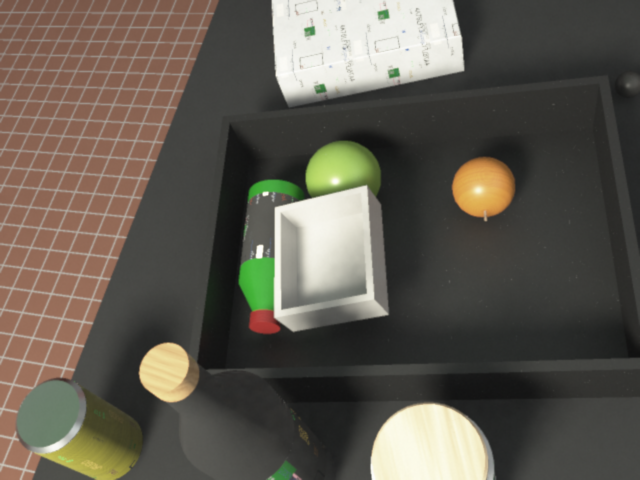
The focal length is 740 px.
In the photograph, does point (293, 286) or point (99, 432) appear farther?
point (293, 286)

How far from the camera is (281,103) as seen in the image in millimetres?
905

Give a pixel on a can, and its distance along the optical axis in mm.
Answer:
(78, 430), 623 mm

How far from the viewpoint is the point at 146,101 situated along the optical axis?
2054 mm

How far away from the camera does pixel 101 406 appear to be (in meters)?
0.663

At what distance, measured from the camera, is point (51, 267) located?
1.849 m

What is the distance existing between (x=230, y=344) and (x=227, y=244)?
0.104 m

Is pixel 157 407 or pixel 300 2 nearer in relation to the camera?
pixel 157 407

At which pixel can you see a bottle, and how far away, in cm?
(263, 250), 73.4 cm

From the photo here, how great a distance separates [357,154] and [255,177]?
155 millimetres

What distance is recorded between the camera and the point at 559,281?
713mm

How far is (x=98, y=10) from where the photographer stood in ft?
7.515

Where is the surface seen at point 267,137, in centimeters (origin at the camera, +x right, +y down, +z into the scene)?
(-5.9, -11.5, 83.0)

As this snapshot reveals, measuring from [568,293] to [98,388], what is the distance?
0.483 metres

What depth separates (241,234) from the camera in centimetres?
82.2

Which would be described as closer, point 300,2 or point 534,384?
point 534,384

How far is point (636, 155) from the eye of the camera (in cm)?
76.2

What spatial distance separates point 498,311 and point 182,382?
0.383 metres

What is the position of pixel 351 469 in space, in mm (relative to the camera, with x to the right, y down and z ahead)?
(29, 209, 674)
